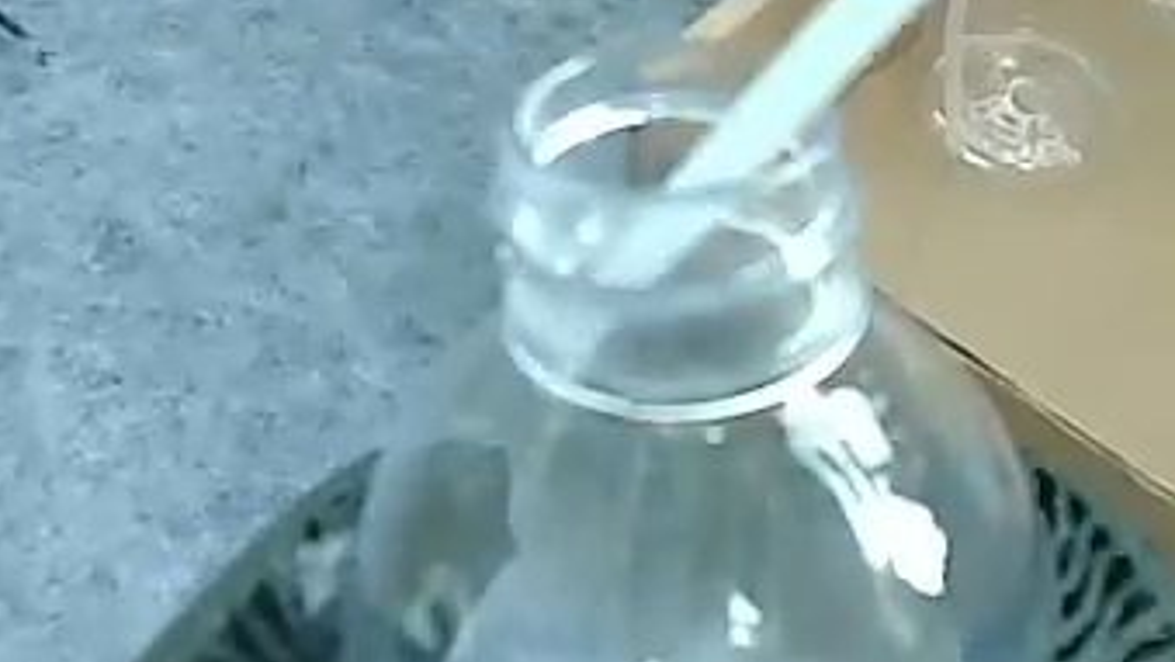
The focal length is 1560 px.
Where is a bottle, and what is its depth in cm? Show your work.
Location: (701, 580)
Edges: (365, 519), (1031, 519)
Size in the image = 1031 - 365 = 666 px
True size ~ 4.4 cm
Distance from the camera = focal length * true size / size in the image = 1560 * 4.4 / 666 = 10.3 cm
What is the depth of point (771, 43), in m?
0.241
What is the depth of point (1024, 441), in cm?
19.7
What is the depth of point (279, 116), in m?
0.272
